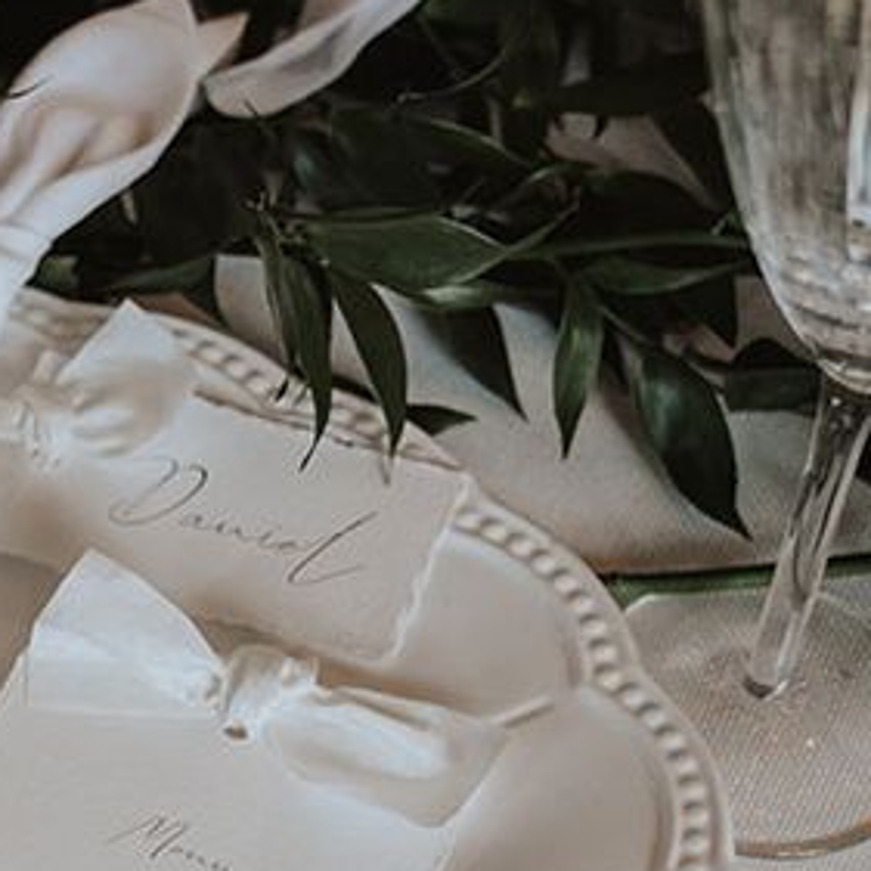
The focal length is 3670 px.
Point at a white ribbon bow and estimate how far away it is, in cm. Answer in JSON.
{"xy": [249, 698], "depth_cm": 67.0}
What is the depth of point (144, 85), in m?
0.733
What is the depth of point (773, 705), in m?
0.745
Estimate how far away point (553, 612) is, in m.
0.705
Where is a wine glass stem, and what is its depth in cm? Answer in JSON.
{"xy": [810, 534], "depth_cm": 71.1}
